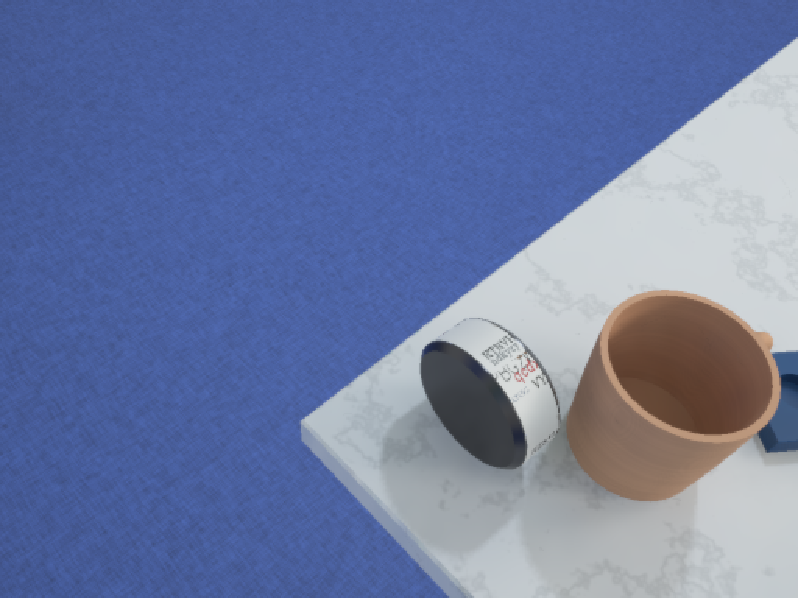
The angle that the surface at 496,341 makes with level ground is 10 deg.
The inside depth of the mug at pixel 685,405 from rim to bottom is 82 mm.
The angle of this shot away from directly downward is 37 deg.
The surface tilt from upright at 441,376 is 0 deg.
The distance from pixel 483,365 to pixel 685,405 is 162 mm.
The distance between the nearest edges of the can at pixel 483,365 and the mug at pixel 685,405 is 18 mm.
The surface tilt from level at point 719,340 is 88 deg.
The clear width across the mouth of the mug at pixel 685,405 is 86 mm.
